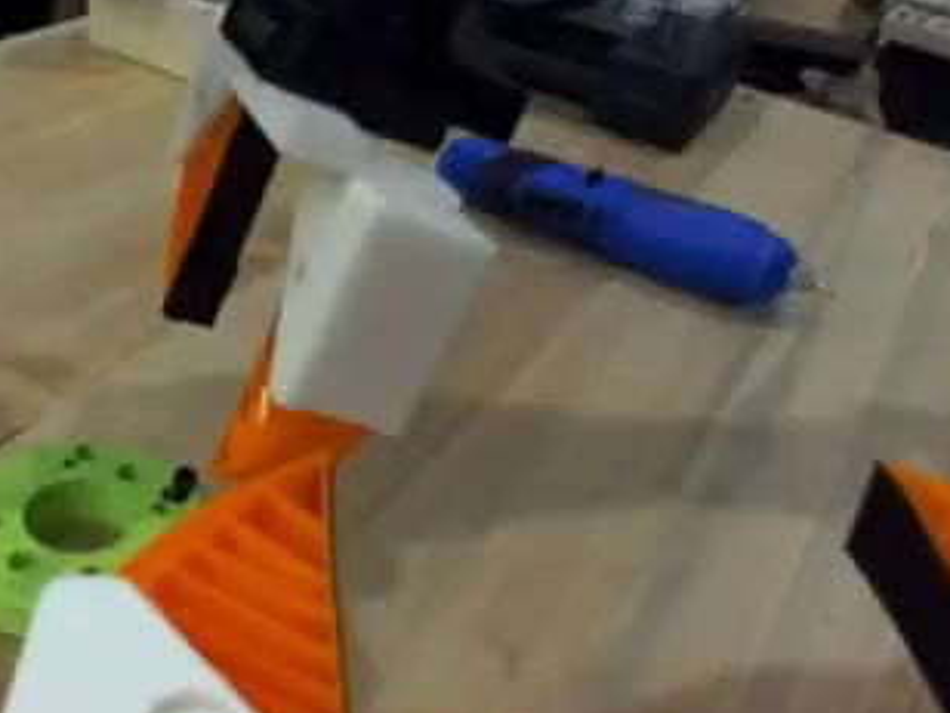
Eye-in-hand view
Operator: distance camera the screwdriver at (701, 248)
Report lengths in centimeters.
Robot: 59.8 cm
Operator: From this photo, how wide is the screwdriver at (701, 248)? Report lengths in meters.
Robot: 0.046 m
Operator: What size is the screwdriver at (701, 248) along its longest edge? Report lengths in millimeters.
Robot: 210 mm
